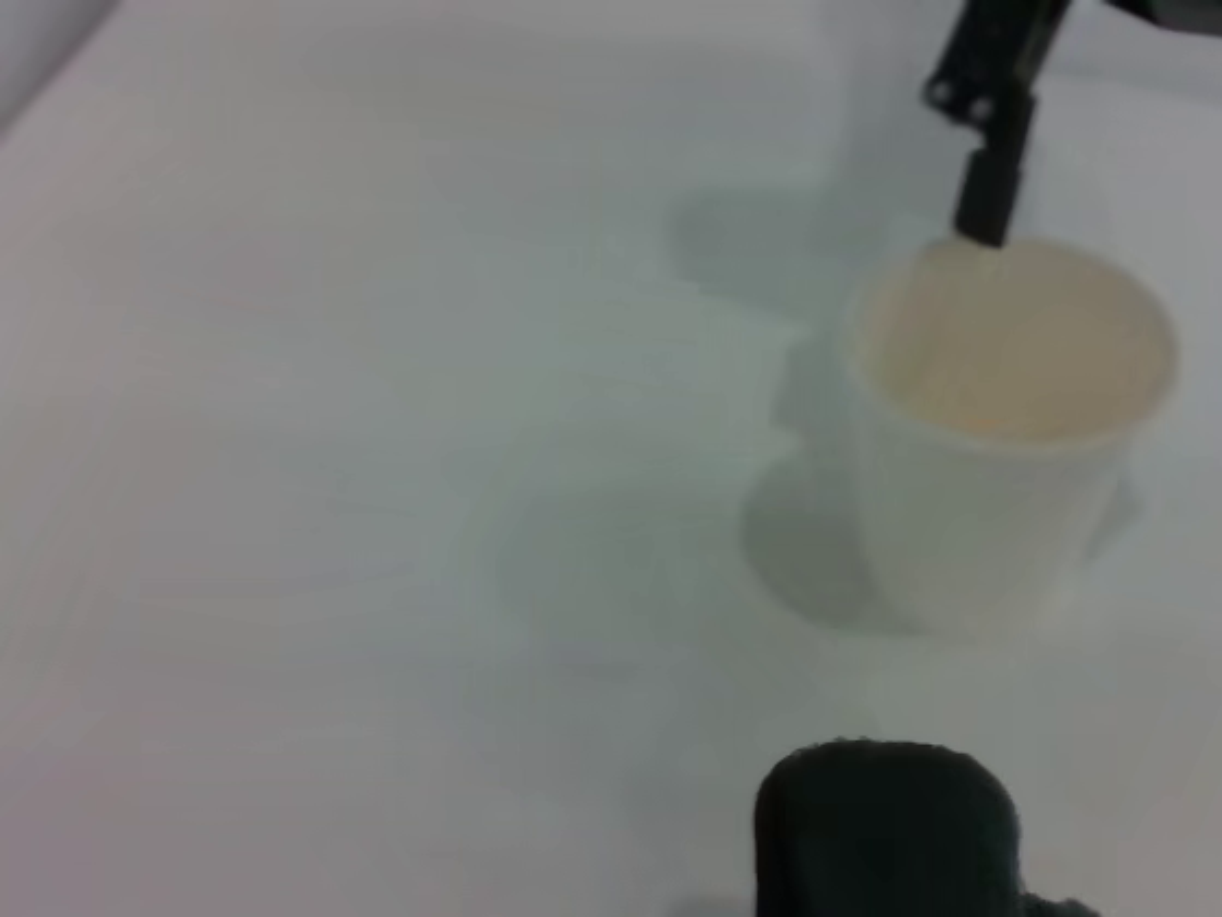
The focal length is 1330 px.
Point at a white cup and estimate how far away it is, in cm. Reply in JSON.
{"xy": [948, 463], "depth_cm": 28.7}
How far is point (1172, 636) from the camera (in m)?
0.335
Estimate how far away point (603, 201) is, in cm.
45.1
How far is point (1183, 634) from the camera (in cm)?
33.6
